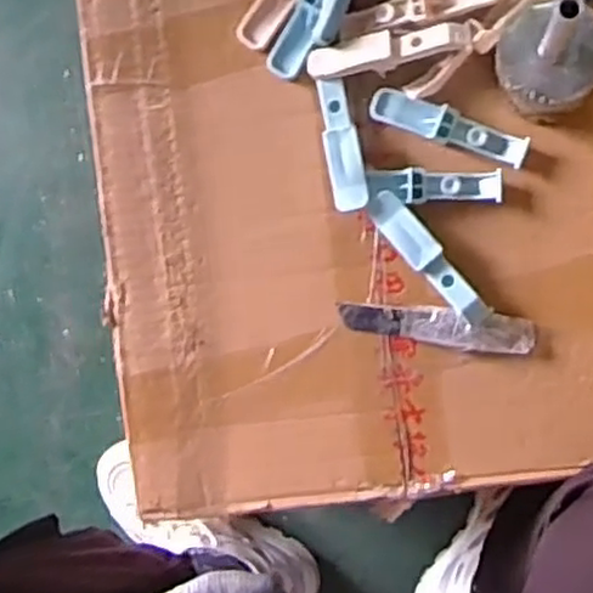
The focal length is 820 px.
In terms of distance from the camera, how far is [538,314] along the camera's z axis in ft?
1.661

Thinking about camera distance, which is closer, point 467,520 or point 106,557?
point 106,557

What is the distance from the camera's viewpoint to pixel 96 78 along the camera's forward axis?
531 millimetres

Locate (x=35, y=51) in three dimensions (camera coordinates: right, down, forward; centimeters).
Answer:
(-26.7, -25.0, 86.2)

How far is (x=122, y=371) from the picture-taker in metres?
0.532

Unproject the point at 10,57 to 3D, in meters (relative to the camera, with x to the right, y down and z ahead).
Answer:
(-0.294, -0.244, 0.865)

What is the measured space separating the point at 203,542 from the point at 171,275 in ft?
1.106

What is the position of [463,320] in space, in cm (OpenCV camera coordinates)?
(10.2, 1.5, 50.1)

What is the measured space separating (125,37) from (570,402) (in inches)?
14.19

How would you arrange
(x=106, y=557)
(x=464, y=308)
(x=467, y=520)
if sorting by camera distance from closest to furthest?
1. (x=464, y=308)
2. (x=106, y=557)
3. (x=467, y=520)

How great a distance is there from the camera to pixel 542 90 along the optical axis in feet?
1.540

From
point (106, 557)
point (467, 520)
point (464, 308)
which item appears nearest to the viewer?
point (464, 308)

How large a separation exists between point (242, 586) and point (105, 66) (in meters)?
0.346

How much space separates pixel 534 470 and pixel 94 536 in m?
0.438

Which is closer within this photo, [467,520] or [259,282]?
[259,282]

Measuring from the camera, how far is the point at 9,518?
876 millimetres

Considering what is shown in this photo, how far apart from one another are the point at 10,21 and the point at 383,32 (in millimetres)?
512

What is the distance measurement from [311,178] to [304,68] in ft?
0.221

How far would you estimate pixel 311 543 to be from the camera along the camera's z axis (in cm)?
84.8

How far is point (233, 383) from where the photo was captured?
0.522 m

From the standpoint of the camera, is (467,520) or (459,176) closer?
(459,176)

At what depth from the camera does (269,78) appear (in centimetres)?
52.4

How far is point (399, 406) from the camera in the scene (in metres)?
0.518
